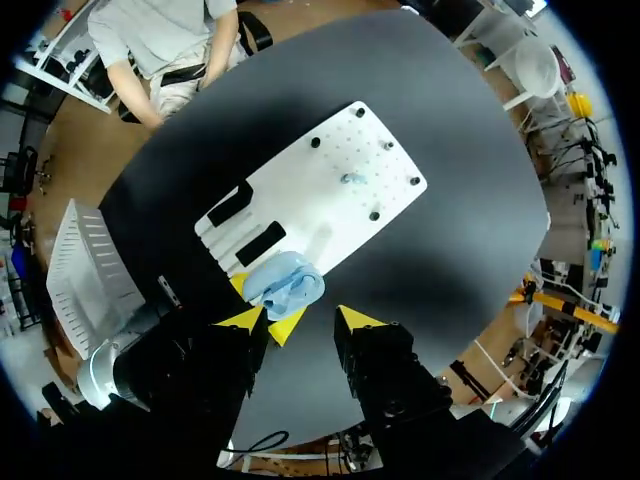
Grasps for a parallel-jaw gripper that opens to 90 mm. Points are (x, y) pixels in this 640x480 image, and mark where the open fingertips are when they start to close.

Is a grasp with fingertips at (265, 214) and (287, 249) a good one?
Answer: Yes

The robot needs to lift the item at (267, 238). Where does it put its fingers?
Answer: [[252, 229], [273, 256]]

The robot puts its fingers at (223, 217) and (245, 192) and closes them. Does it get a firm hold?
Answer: No

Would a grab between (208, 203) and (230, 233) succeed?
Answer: Yes

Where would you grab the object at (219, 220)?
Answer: [[225, 192], [244, 218]]

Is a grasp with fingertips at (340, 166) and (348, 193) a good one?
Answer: Yes

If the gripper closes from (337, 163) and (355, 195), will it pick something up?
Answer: Yes

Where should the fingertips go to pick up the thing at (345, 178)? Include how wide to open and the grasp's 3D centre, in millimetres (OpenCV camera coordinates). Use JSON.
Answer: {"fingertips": [[346, 166], [354, 190]], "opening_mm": 32, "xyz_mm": [53, -70, 258]}

